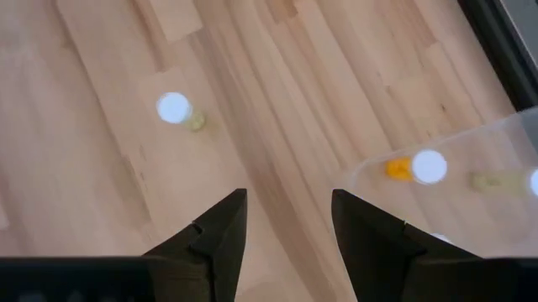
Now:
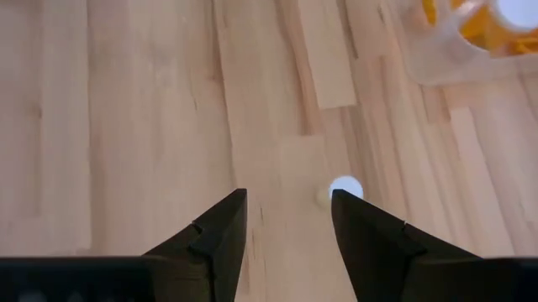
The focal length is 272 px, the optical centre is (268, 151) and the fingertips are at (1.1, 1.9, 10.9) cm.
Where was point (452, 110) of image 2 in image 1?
[297, 3]
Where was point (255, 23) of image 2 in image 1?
out of view
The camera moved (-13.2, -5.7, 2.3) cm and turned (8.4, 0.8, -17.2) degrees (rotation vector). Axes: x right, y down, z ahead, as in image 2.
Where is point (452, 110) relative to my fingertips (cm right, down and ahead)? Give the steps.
In image 1: (297, 3)
Lens distortion: small
Without the rotation = (297, 3) rotated by (-8.4, -0.8, 17.2) degrees = (326, 64)
Disparity in x = 326 - 452 = -126 px
Pixels from centre = 326 - 268 = 58 px
Depth = (focal length * move right - pixels from centre * move ahead) / disparity = (272 * (-13.2) - 58 * 2.3) / (-126) = (-3590.4 - 133.4) / (-126) = -3723.8 / (-126) = 29.6 cm
Right of the camera ≈ 20.3 cm
Down from the camera ≈ -4.5 cm
From the fingertips = (right, down, depth) - fingertips = (20.3, -4.5, 29.6) - (1.1, 1.9, 10.9) = (19.2, -6.4, 18.7) cm
Between the fingers? no
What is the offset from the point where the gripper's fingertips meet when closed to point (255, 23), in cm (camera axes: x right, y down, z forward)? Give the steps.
In image 1: out of view, so can't triangulate
Depth by eye ≈ 30.5 cm
Right of the camera = (x - centre x) * depth / focal length = (255 - 268) * 30.5 / 272 = -1.5 cm
Down from the camera = (y - centre y) * depth / focal length = (23 - 151) * 30.5 / 272 = -14.4 cm
From the fingertips = (right, down, depth) - fingertips = (-1.5, -14.4, 30.5) - (1.1, 1.9, 10.9) = (-2.6, -16.3, 19.6) cm
Between the fingers? no
